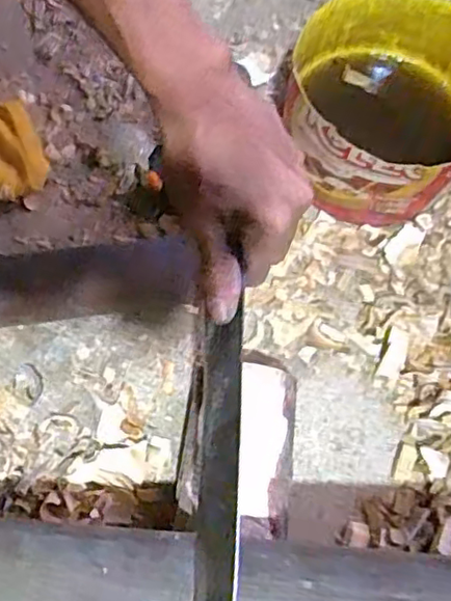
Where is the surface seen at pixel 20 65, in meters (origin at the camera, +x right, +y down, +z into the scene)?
(-0.181, -0.207, 0.554)

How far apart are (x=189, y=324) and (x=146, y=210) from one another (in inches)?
3.97

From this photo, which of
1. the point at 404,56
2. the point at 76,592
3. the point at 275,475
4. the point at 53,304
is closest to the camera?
the point at 76,592

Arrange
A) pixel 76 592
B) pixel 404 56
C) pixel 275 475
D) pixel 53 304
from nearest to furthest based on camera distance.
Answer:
1. pixel 76 592
2. pixel 275 475
3. pixel 53 304
4. pixel 404 56

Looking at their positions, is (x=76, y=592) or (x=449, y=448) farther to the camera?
(x=449, y=448)

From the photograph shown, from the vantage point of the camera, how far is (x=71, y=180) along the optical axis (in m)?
0.520

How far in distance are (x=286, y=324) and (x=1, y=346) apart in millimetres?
213

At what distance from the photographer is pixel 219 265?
1.105ft

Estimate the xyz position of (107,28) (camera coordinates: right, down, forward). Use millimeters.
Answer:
(-54, -125, 290)

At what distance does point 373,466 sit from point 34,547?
9.24 inches

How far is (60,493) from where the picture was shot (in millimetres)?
438

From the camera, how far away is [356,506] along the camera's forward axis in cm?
45.4

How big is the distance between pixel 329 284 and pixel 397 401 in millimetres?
98

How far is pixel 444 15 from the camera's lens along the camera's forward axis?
0.472m

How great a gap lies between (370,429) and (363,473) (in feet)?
0.102

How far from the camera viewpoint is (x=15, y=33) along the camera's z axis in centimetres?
56.7

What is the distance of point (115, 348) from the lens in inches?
18.85

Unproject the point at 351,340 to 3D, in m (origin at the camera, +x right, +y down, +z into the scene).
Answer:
(0.092, 0.029, 0.486)

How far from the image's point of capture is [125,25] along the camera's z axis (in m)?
0.287

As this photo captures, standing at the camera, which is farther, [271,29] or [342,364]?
[271,29]

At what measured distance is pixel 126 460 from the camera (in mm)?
446

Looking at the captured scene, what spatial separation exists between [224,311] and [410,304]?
7.99 inches
